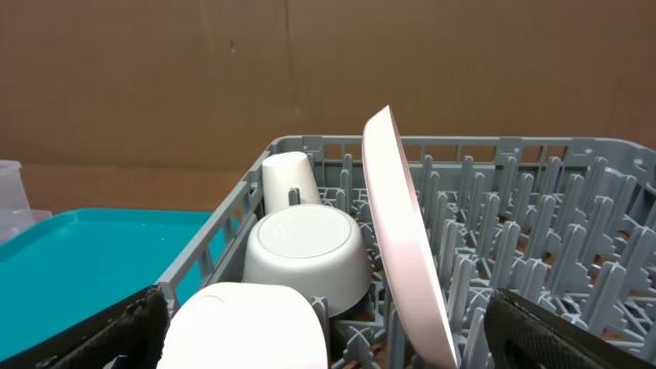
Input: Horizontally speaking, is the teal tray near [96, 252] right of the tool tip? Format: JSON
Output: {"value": false}
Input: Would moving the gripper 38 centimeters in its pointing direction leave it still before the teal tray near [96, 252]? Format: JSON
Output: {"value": false}
